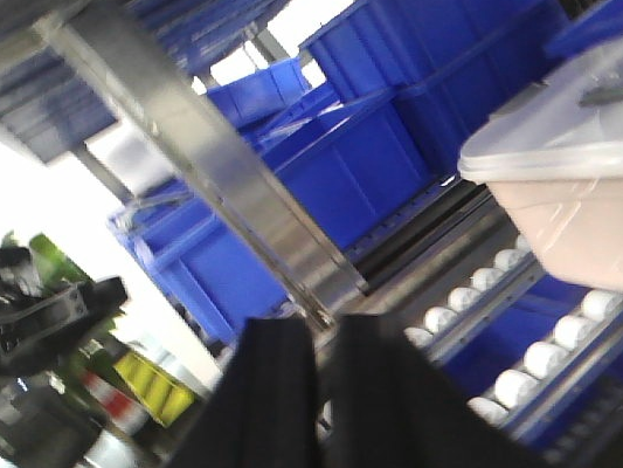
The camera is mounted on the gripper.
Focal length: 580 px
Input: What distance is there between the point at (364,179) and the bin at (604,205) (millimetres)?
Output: 491 mm
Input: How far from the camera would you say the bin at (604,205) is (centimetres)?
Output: 38.2 cm
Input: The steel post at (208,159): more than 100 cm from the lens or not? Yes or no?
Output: no
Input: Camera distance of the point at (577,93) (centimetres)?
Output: 44.6 cm
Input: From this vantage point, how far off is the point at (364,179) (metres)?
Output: 0.855 m
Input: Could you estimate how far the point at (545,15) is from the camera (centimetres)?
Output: 83.2 cm
